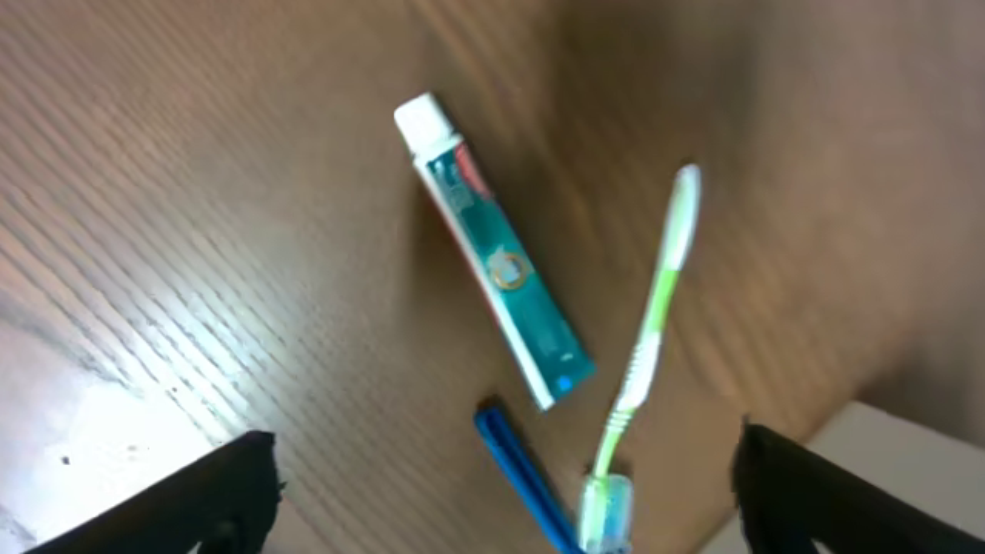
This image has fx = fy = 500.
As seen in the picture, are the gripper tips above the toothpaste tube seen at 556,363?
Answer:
No.
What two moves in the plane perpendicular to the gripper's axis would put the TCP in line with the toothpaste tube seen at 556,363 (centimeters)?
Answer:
Right 2.8 cm, down 6.4 cm.
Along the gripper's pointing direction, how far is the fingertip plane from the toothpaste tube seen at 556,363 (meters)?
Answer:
Around 0.118 m.
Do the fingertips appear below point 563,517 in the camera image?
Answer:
No.
